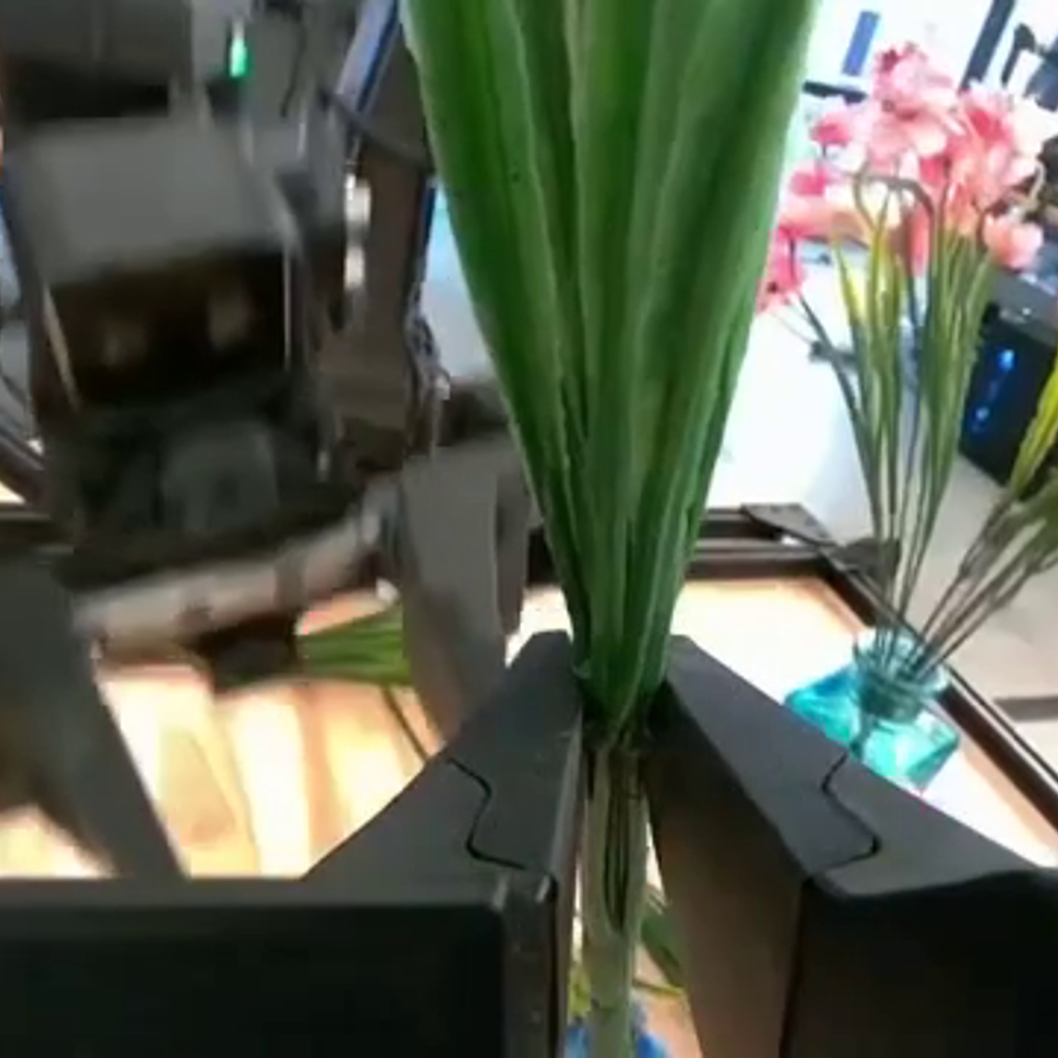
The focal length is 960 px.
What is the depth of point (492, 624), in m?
0.191
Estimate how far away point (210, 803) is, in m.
0.458
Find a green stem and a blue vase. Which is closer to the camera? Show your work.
Green stem: pixel (618, 806), depth ~ 10.0 cm
Blue vase: pixel (874, 700), depth ~ 45.8 cm
Compare the depths: 10.0 < 45.8
Closer to the camera: green stem
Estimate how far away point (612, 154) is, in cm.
8.0
